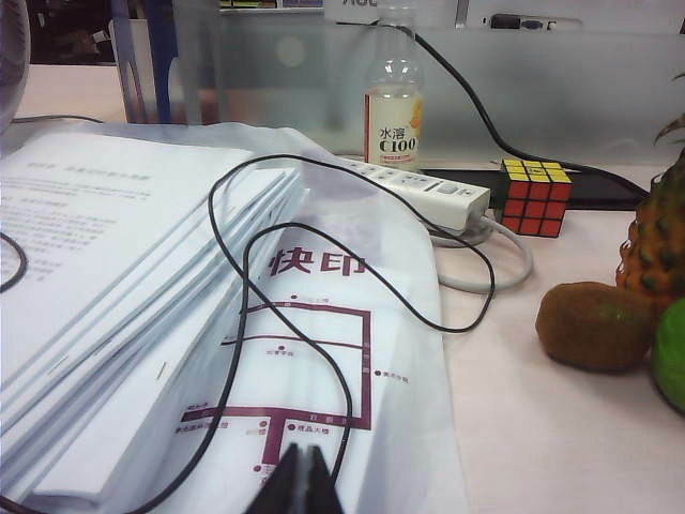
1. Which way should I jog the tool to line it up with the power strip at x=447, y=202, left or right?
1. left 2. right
2. right
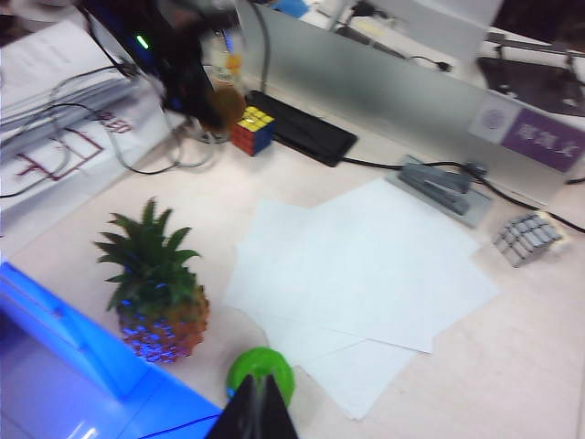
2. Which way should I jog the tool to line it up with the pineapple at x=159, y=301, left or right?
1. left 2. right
1. left
